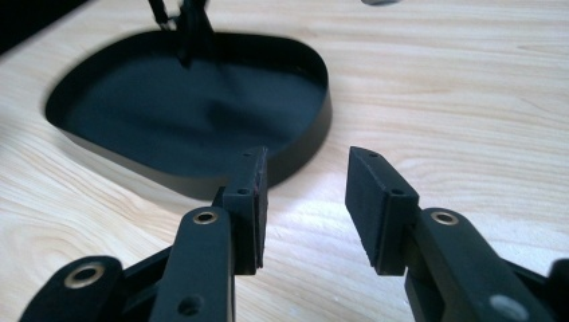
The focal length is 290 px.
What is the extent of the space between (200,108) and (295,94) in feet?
0.290

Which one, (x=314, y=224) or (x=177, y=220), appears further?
(x=177, y=220)

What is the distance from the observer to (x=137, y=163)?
7.69 inches

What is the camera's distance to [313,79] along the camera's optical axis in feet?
0.820

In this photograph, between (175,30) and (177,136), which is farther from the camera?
(175,30)

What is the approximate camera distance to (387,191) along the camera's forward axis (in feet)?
0.246

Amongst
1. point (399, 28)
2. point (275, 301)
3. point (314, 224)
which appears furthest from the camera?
point (399, 28)

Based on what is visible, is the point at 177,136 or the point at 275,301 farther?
the point at 177,136

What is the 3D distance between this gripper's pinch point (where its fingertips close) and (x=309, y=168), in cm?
8.5

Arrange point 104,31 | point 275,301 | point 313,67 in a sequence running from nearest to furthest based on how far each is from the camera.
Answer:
point 275,301 → point 313,67 → point 104,31

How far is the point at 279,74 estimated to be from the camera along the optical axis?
269mm

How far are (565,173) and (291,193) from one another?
15.2 centimetres

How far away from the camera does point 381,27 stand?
0.286 metres

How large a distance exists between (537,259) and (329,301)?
0.327 feet

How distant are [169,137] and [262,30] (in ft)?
0.568

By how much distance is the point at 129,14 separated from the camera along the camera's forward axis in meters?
0.468

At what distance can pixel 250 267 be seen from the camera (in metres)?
0.079

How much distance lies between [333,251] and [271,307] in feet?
0.143

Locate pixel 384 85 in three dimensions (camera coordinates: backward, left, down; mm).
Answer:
(-233, -81, -61)

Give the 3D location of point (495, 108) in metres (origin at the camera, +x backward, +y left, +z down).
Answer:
(-0.195, -0.144, -0.036)

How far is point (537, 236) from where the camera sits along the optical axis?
142 millimetres

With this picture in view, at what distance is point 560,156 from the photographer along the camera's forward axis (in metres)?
0.165

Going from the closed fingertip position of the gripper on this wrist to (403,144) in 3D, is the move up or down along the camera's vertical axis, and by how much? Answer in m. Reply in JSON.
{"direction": "up", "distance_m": 0.020}

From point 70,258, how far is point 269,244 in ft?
0.456

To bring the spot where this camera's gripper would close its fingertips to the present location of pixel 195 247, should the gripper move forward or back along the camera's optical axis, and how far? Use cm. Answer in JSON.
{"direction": "back", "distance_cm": 5.2}

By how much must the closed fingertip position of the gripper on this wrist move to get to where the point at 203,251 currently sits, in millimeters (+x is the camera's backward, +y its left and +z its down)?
(53, 25, 10)

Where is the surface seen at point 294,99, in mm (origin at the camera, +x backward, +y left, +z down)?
(-243, -9, -52)
